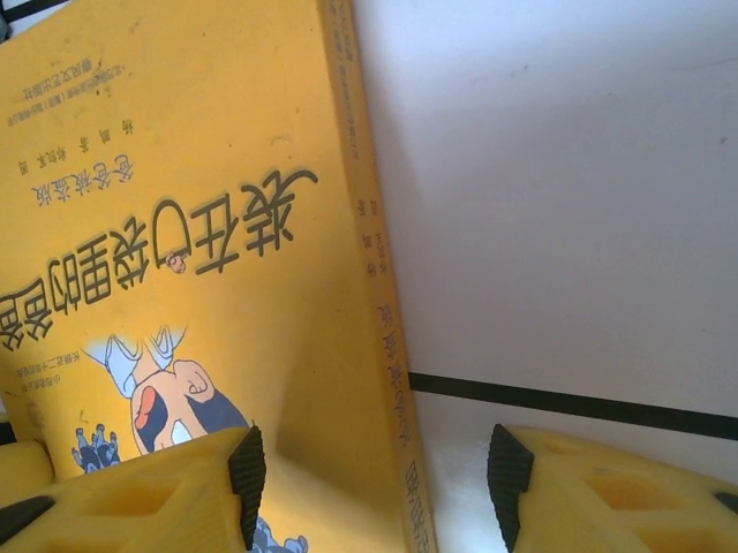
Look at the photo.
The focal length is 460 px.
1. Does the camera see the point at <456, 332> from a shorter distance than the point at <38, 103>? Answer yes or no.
yes
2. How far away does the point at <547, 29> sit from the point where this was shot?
approximately 7.6cm
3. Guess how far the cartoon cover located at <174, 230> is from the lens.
approximately 10.4cm
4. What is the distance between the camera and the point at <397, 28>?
approximately 8.7cm
